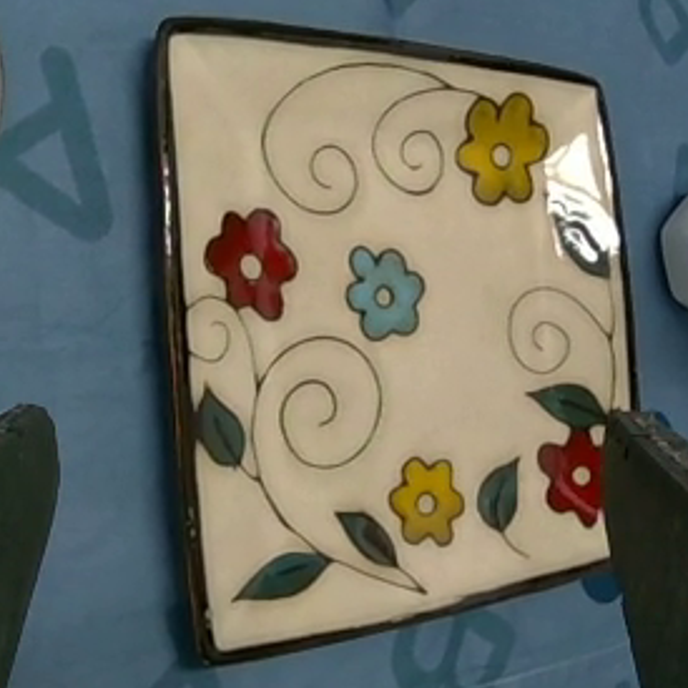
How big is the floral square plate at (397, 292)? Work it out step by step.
Physical span ≈ 21.2 cm
Opposite edges: (383, 41), (417, 615)
Span in pixels = √((417 - 383)² + (615 - 41)²) = 575 px
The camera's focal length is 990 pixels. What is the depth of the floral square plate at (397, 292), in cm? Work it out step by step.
Distance = focal length × physical span / span in pixels = 990 × 21.2 / 575 = 36.5 cm
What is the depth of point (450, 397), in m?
0.386
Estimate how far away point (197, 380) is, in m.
0.318
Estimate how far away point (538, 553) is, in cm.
39.6
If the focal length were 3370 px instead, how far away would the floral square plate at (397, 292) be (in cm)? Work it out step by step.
Distance = focal length × physical span / span in pixels = 3370 × 21.2 / 575 = 124.3 cm
